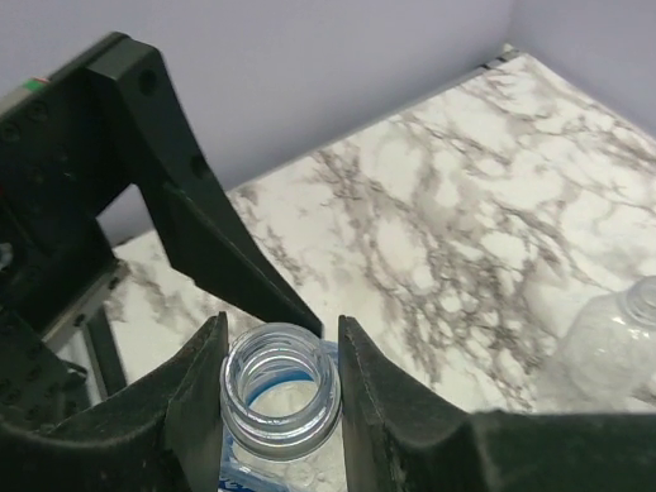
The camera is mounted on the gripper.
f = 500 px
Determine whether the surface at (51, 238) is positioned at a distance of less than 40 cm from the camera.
Yes
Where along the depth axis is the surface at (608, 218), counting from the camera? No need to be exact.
59 cm
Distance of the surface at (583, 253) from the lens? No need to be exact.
57 cm
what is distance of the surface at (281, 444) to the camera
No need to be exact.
12 cm
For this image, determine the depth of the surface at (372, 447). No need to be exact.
7 cm
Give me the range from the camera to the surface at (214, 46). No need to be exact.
56 cm
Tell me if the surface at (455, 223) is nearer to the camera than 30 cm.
No
